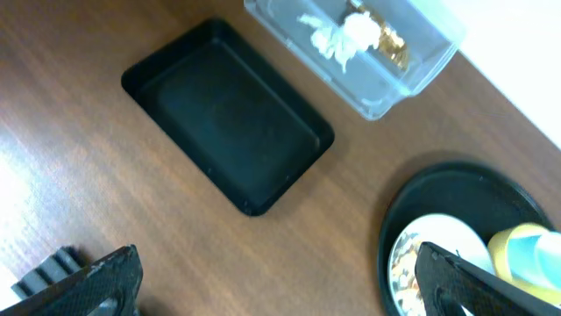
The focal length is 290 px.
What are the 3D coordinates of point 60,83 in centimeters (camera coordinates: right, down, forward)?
(-31.0, -10.5, 39.5)

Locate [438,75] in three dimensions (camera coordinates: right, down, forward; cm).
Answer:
(31.1, -16.5, 55.9)

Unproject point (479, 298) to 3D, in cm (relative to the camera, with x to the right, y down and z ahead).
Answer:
(4.7, 3.3, 6.7)

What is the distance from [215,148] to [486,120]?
20.52 inches

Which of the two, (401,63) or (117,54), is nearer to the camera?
(117,54)

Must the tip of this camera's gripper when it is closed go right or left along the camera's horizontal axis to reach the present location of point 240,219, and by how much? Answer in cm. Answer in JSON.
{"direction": "left", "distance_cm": 5.6}

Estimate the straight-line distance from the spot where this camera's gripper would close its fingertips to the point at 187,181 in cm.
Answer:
32.9

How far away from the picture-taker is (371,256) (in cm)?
42.8

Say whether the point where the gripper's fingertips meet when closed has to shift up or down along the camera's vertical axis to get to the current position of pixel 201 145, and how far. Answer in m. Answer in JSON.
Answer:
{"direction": "up", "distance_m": 0.053}

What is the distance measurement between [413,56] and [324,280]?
43.8cm

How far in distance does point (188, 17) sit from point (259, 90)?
0.174m

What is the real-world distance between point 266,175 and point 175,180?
0.129 m

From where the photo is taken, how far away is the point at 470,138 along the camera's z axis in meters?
0.534

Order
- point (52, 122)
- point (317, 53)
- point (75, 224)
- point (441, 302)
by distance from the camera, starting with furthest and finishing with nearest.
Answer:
point (317, 53)
point (52, 122)
point (75, 224)
point (441, 302)

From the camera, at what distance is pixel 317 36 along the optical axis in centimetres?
50.3

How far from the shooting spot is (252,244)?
0.395m

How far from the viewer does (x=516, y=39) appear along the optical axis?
1.683 ft

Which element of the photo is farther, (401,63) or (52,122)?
(401,63)

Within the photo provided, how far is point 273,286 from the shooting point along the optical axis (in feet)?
1.264

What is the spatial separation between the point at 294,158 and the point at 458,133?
0.329 meters

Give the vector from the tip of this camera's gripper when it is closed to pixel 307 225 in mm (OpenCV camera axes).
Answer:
(39, 64, 324)

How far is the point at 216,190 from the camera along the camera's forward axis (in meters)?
0.403

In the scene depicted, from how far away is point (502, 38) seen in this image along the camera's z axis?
528 mm

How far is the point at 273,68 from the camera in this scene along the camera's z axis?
0.454 metres

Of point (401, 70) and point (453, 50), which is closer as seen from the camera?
point (453, 50)

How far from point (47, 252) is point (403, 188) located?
1.623ft

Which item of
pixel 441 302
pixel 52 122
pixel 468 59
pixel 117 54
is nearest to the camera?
pixel 441 302
